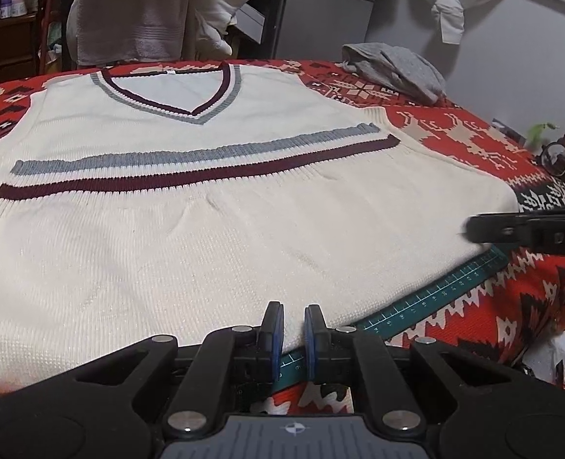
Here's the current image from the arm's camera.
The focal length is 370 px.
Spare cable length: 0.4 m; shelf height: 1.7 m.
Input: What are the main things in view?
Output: A cream striped knit garment, a red patterned cloth beneath it, black gripper jaws, and some grey fabric in the background.
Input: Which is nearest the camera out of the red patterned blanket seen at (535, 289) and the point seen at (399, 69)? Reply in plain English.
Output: the red patterned blanket
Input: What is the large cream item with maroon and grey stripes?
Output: A V-neck knit garment
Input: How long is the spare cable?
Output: The spare cable is 0.4 m long.
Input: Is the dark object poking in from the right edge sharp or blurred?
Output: It looks blurred.
